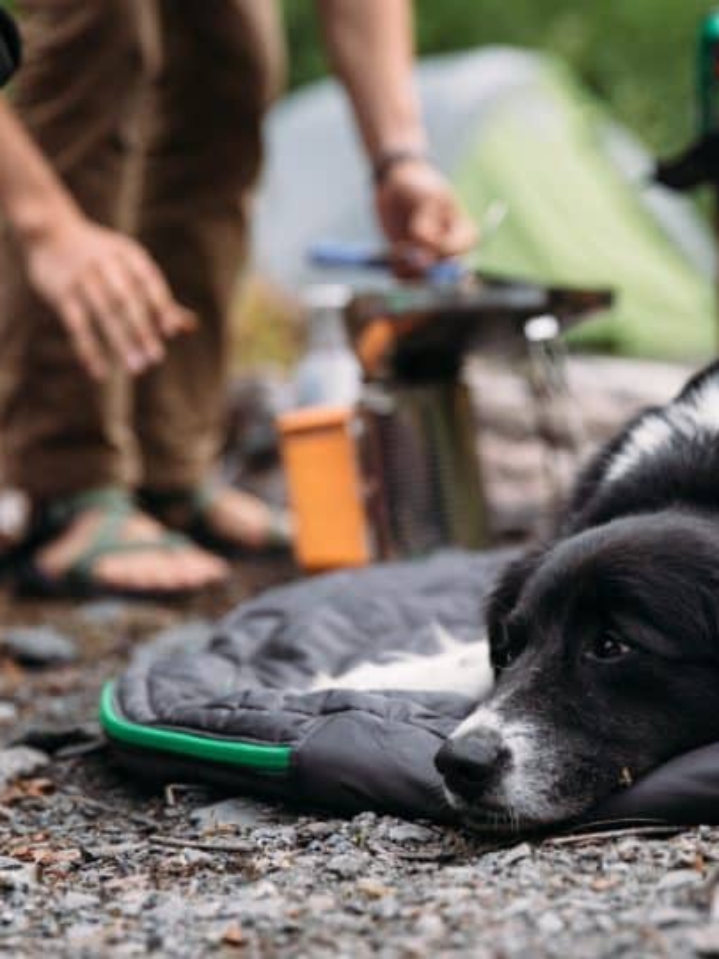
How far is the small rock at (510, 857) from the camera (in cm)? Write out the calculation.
Edge pixels: (493, 863), (532, 847)
Actual size ≈ 5.7 cm
Size in the image = sqrt((532 - 493)^2 + (863 - 847)^2) = 42 px
Focal length ≈ 1610 px
Distance from the camera = focal length * actual size / size in the image = 1610 * 5.7 / 42 = 218.5 cm
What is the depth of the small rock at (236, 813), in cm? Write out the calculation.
Edge pixels: (189, 816), (272, 814)
Actual size ≈ 12.8 cm
Size in the image = sqrt((272 - 189)^2 + (816 - 814)^2) = 83 px
Distance from the camera = focal length * actual size / size in the image = 1610 * 12.8 / 83 = 248.3 cm
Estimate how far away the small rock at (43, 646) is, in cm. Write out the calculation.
Edge pixels: (3, 646), (75, 646)
Actual size ≈ 18.6 cm
Size in the image = 75 - 3 = 72 px
Distance from the camera = focal length * actual size / size in the image = 1610 * 18.6 / 72 = 415.9 cm
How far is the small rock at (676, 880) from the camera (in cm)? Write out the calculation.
Edge pixels: (656, 884), (703, 877)
Actual size ≈ 5.6 cm
Size in the image = sqrt((703 - 656)^2 + (884 - 877)^2) = 48 px
Distance from the camera = focal length * actual size / size in the image = 1610 * 5.6 / 48 = 187.8 cm
